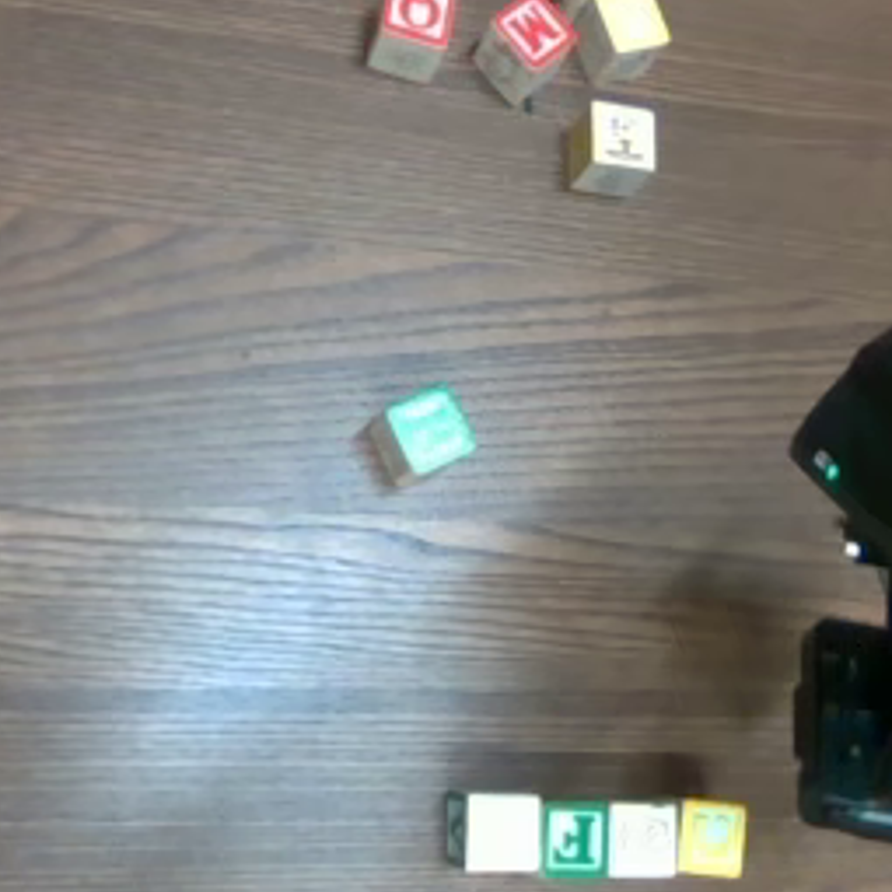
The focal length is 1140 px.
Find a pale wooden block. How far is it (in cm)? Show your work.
Position in the image: (529, 36)
Edges: (491, 80), (560, 11)
Span in pixels = √((560 − 491)² + (80 − 11)²) = 98 px
Real span ≈ 4.2 cm
Distance = focal length × real span / span in pixels = 1140 × 4.2 / 98 = 48.9 cm
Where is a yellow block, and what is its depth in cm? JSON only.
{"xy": [715, 823], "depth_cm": 47.4}
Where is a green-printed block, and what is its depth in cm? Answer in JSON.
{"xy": [575, 820], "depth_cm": 45.7}
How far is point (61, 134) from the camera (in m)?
0.464
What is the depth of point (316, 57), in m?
0.503
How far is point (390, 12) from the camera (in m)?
0.480
